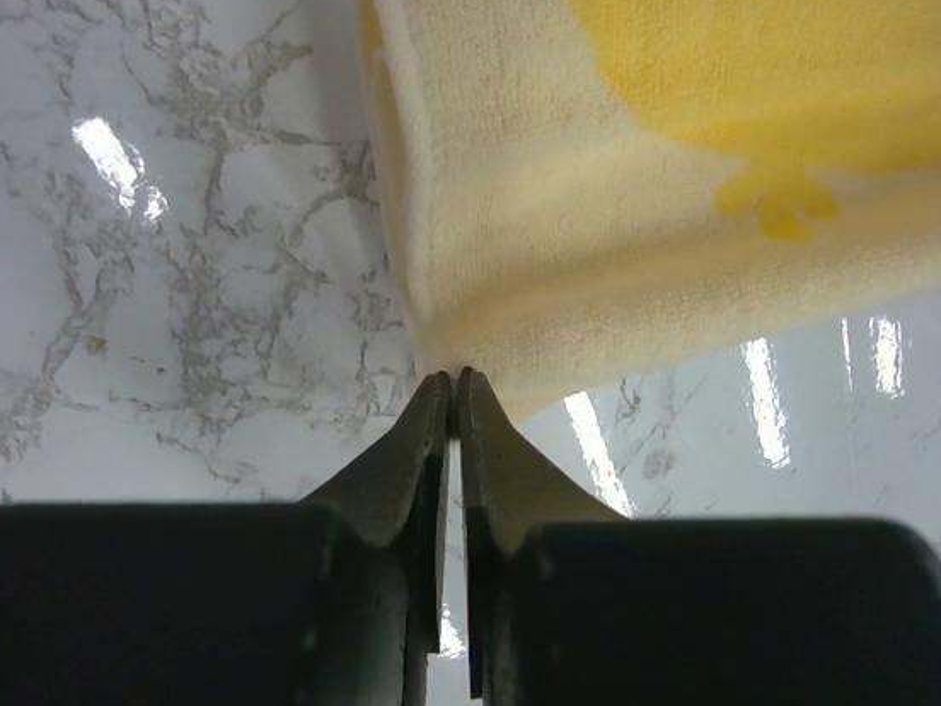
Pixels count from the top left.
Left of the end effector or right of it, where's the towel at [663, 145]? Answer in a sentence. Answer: To line up with the towel, the gripper must shift right.
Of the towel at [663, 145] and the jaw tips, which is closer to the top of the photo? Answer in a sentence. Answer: The towel at [663, 145] is nearer the top of the photo than the jaw tips.
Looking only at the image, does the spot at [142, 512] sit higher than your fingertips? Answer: No.
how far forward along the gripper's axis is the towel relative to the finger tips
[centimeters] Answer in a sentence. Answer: The along-axis distance from the fingertips to the towel works out to 5.1 centimetres.
